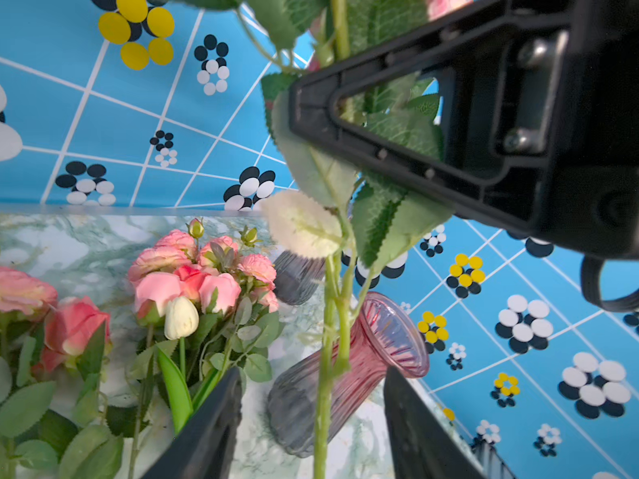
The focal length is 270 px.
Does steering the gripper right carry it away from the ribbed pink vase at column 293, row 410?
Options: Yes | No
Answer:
Yes
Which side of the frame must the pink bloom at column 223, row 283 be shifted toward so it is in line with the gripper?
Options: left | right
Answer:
right
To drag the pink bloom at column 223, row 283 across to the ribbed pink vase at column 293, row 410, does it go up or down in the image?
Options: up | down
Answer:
down
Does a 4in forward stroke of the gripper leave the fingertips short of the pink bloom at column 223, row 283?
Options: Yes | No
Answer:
Yes
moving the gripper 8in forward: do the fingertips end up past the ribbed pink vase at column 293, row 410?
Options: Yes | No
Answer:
Yes
